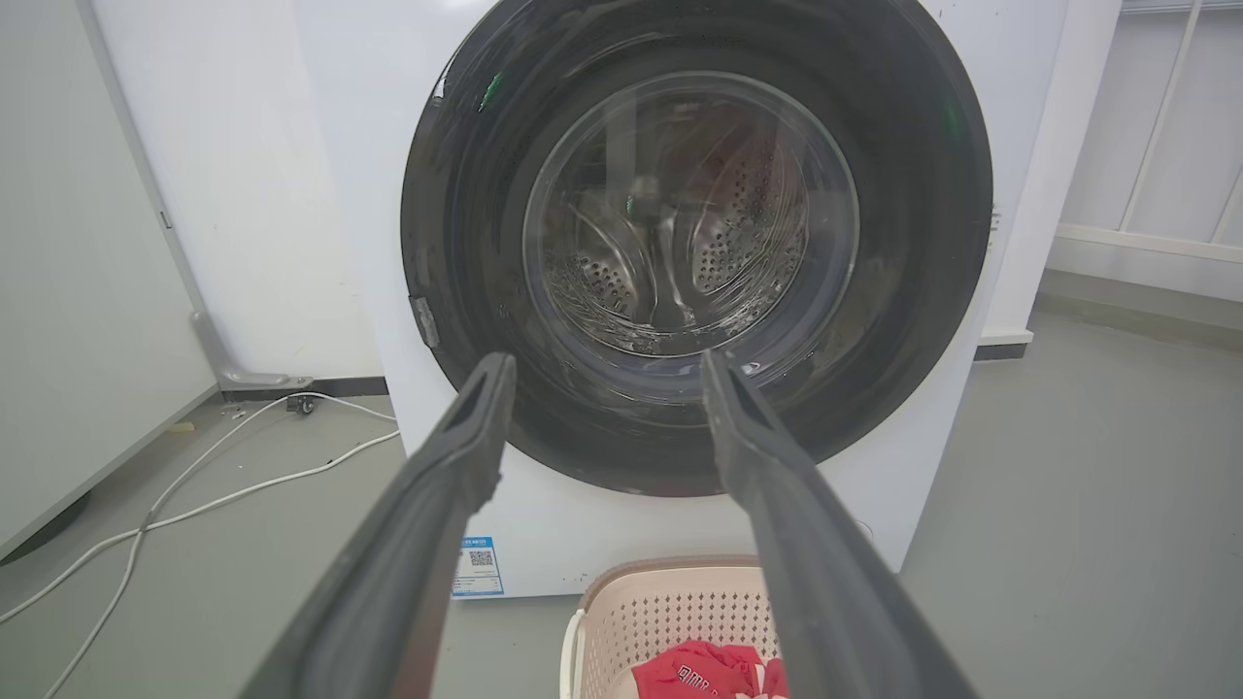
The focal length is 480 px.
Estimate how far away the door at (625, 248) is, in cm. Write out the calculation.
Physical size ≈ 48.6 cm
Endpoints: (402, 248), (982, 248)
Size in the image = 982 − 402 = 580 px
Depth = focal length × physical size / size in the image = 480 × 48.6 / 580 = 40.2 cm
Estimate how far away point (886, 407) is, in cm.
45.7
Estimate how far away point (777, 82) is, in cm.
36.3
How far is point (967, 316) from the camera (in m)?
0.465
